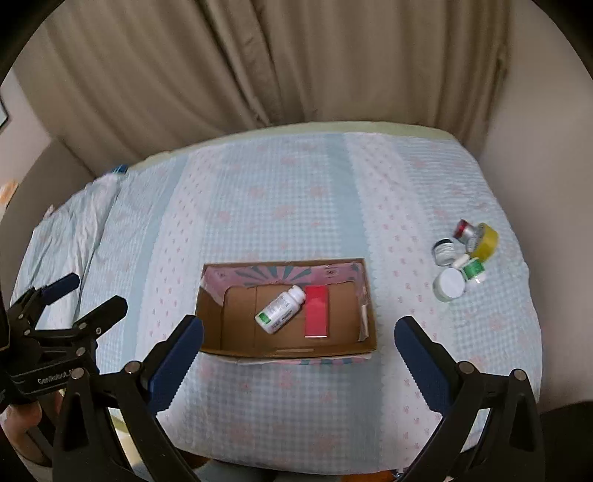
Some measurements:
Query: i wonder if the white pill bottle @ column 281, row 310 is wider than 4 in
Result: no
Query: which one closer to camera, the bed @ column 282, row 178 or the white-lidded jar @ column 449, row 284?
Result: Looks like the white-lidded jar.
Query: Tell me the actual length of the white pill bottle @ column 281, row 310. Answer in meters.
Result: 0.108 m, roughly.
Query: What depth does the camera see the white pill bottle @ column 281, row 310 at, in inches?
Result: I'd estimate 16.8 in.
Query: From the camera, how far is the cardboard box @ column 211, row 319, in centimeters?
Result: Close to 41.8 cm.
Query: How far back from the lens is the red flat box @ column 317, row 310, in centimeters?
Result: Depth: 43.1 cm.
